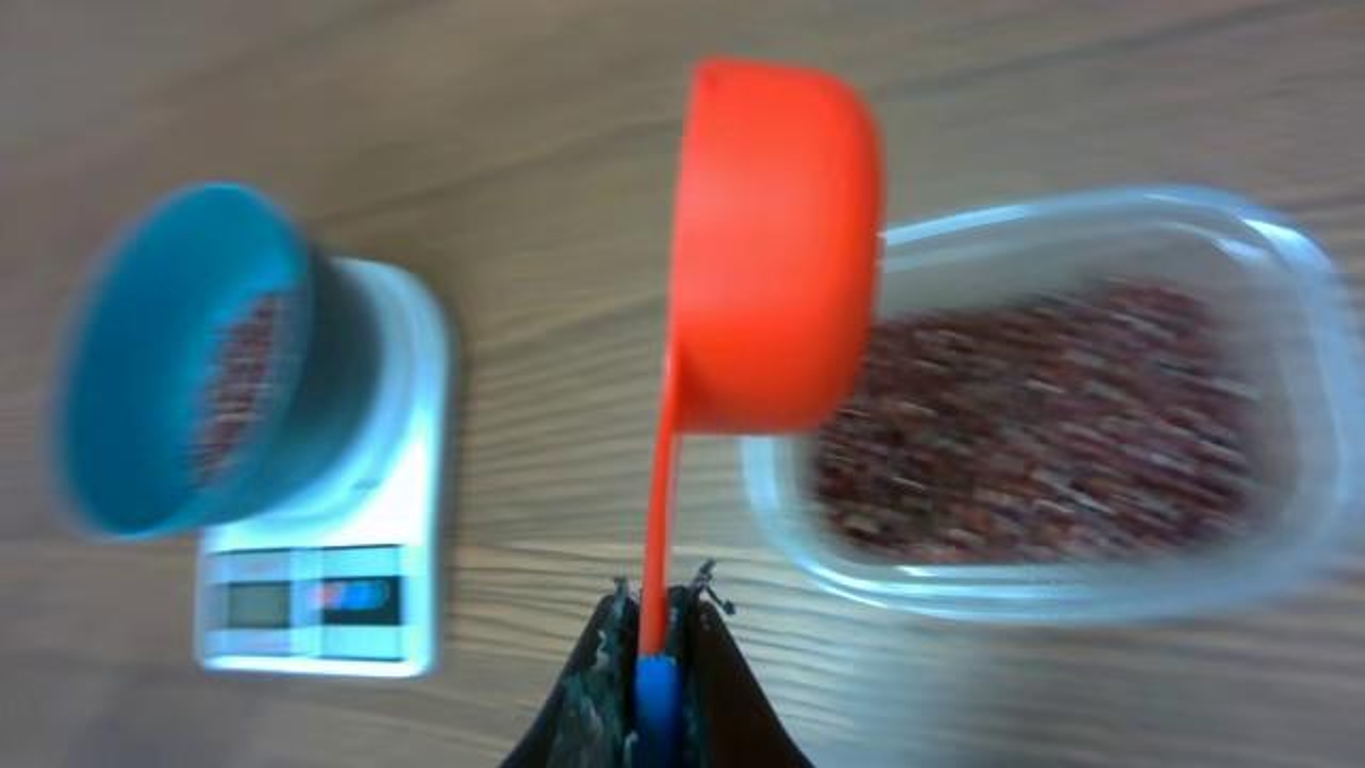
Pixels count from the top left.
* **the container at pixel (1186, 235) to the bowl at pixel (216, 248) dist:** 42.7 centimetres.
* **the container at pixel (1186, 235)/the bowl at pixel (216, 248) closer to camera:** The container.
* **the bowl at pixel (216, 248) real width:** 16.6 centimetres.
* **camera-to-orange scoop distance:** 9.9 centimetres.
